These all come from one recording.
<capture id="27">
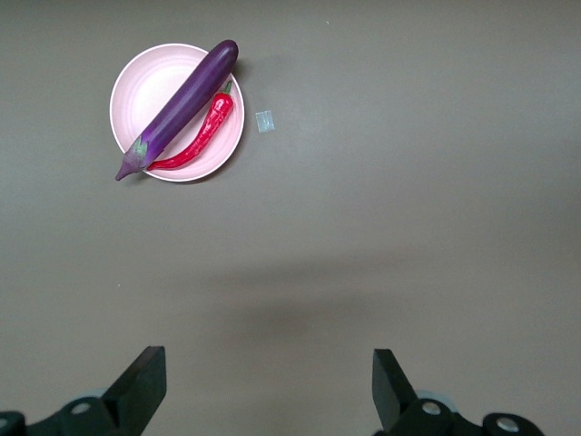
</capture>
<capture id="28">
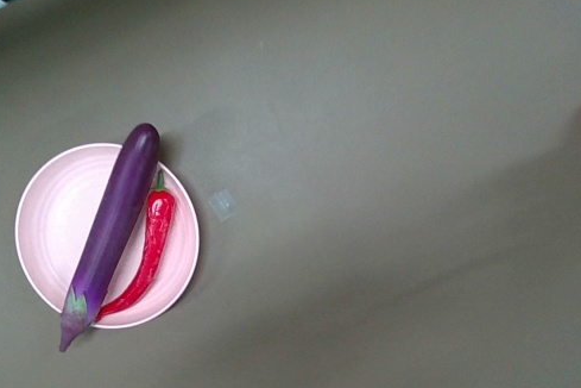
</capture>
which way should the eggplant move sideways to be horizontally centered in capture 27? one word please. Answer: Right.
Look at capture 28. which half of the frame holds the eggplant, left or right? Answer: Left.
